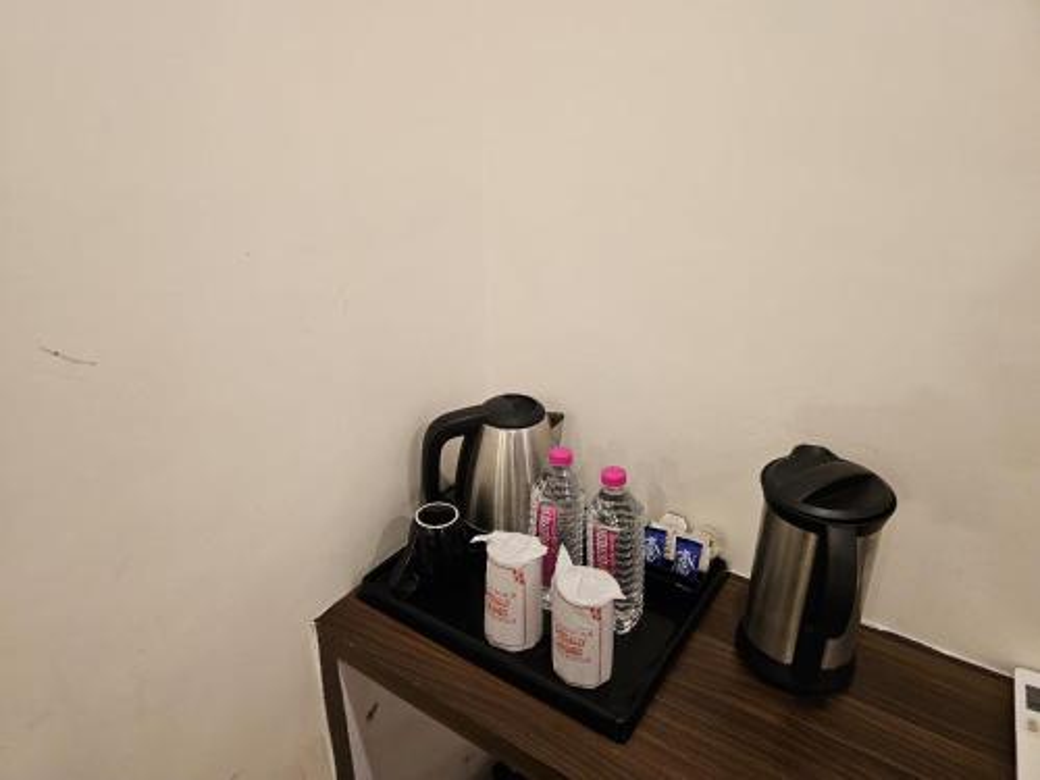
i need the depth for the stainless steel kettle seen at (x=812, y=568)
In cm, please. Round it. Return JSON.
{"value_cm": 71}
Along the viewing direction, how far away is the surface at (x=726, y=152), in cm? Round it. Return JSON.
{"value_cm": 78}
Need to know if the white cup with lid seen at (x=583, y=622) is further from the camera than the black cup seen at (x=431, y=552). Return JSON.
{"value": false}
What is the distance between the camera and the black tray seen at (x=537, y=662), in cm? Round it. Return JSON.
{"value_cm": 78}
